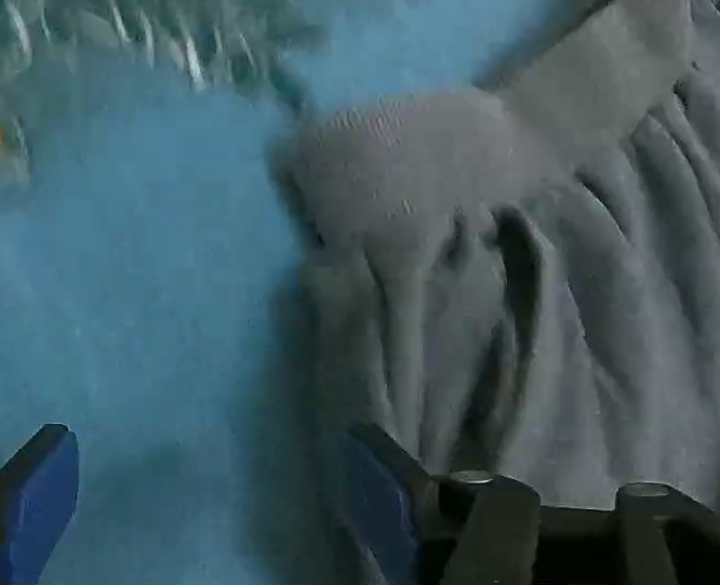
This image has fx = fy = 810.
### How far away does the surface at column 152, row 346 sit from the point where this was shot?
Looks like 210 millimeters.

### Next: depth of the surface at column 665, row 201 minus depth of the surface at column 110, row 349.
Around 61 millimeters deeper.

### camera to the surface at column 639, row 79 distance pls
Somewhere near 268 millimeters.

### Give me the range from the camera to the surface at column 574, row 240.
Maybe 241 millimeters.

